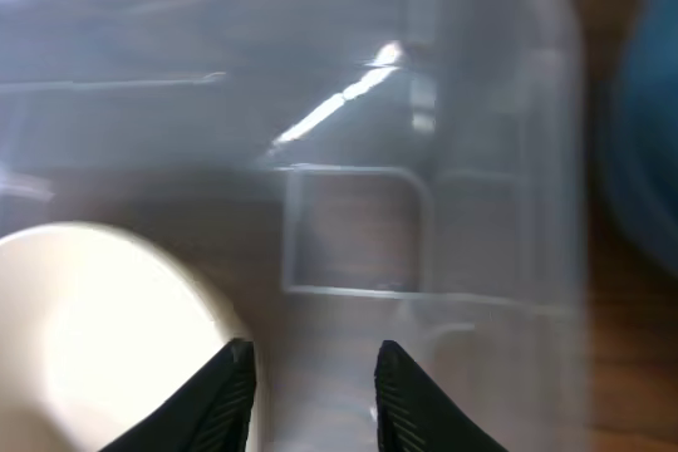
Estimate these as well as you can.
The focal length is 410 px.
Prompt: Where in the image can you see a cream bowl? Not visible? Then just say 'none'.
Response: (50, 327)

